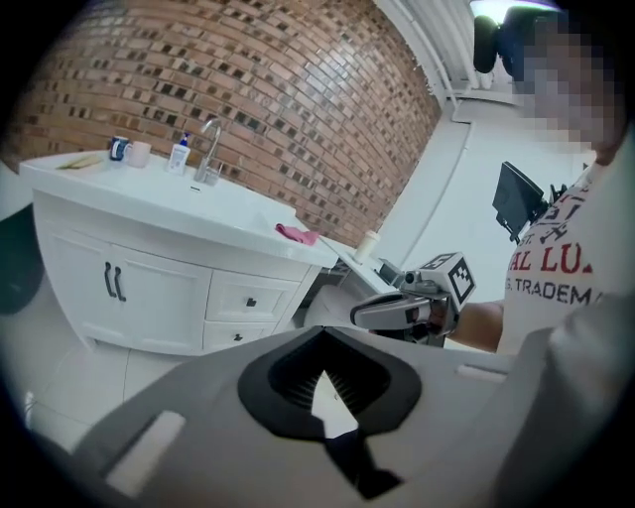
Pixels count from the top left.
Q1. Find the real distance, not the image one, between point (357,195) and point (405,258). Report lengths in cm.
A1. Approximately 73 centimeters.

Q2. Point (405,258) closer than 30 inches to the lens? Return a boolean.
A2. False

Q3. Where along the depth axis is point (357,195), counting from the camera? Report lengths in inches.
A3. Approximately 50 inches.

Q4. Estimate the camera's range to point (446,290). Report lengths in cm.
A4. Approximately 16 centimeters.

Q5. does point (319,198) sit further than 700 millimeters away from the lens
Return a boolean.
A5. True

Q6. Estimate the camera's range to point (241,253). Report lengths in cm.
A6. Approximately 39 centimeters.

